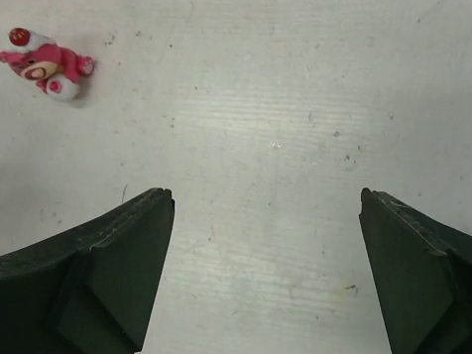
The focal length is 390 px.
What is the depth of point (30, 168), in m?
0.317
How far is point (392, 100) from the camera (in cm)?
25.8
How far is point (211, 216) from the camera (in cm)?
27.6
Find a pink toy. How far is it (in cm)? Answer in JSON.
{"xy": [35, 58], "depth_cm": 27.3}
